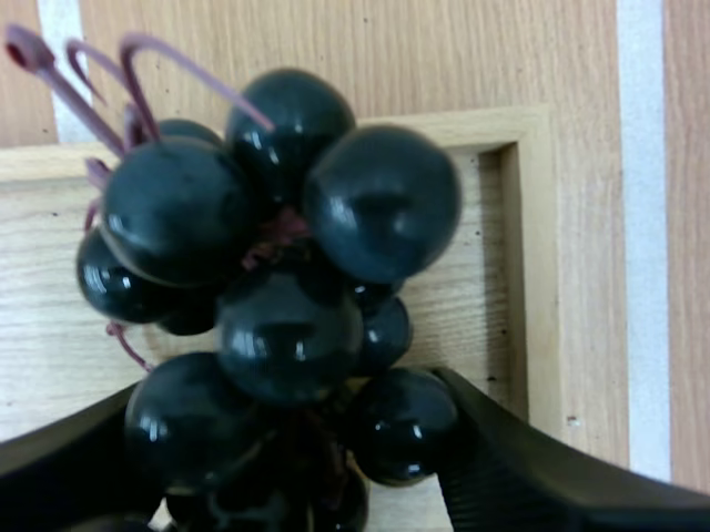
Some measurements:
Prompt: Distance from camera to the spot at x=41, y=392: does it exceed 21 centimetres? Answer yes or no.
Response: no

